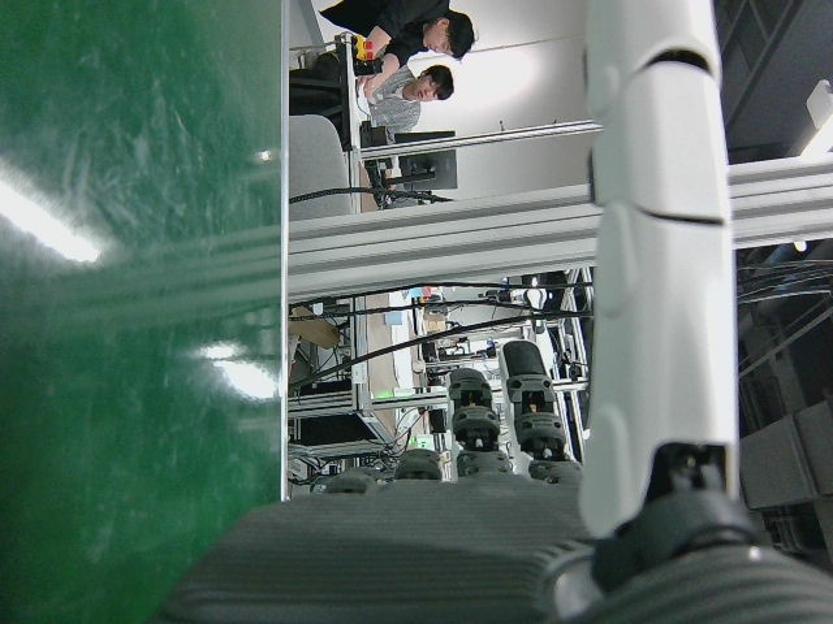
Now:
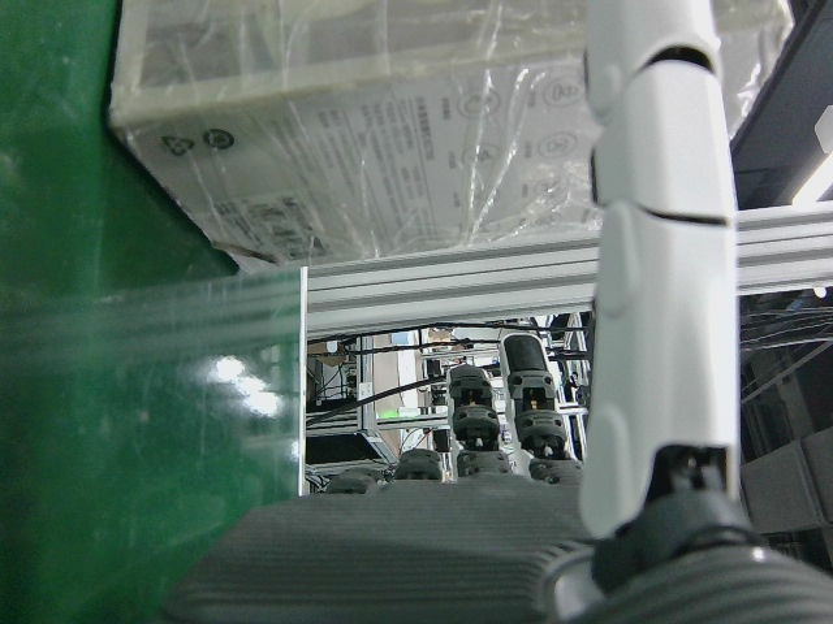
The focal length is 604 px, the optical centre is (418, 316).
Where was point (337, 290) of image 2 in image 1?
[324, 251]
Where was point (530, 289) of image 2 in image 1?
[521, 246]
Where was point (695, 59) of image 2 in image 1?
on the gripper
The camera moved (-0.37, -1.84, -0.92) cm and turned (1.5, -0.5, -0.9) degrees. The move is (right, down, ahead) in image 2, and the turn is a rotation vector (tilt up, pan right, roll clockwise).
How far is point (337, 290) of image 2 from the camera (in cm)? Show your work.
Same point in image 1: (324, 251)
Lens distortion: small
Corrected for the turn = (324, 251) rotated by (-1.5, 0.5, 0.9) degrees = (331, 266)
Shift in y = 266 - 290 = -24 px
Pixels from centre = 266 - 316 = -50 px
Depth = (focal length * move down - pixels from centre * move ahead) / shift = (604 * (-1.84) - (-50) * (-0.92)) / (-24) = (-1111.36 - 46) / (-24) = -1157.36 / (-24) = 48.2 cm
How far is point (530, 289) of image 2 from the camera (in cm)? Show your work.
Same point in image 1: (521, 246)
Lens distortion: small
Corrected for the turn = (521, 246) rotated by (-1.5, 0.5, 0.9) degrees = (527, 264)
Shift in y = 264 - 289 = -25 px
Pixels from centre = 264 - 316 = -52 px
Depth = (focal length * move down - pixels from centre * move ahead) / shift = (604 * (-1.84) - (-52) * (-0.92)) / (-25) = (-1111.36 - 47.84) / (-25) = -1159.2 / (-25) = 46.4 cm
